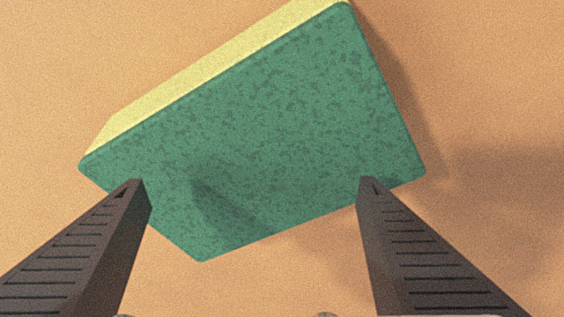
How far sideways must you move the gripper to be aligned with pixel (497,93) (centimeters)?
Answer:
Lining my fingers up with pixel (497,93) takes a sideways move of 10.2cm right.
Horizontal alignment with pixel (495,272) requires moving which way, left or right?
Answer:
With respect to the fingers, pixel (495,272) is located on the right.
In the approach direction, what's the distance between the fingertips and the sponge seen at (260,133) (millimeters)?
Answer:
The sponge seen at (260,133) lies ahead of the gripper tips, along the gripper axis, by 16mm.
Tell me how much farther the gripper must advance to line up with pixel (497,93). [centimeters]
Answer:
Along where the gripper points, the separation between its tips and pixel (497,93) is 5.0cm.
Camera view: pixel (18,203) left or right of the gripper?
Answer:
To grasp pixel (18,203), the jaws have to slide left.
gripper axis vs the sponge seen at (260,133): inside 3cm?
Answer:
Yes.
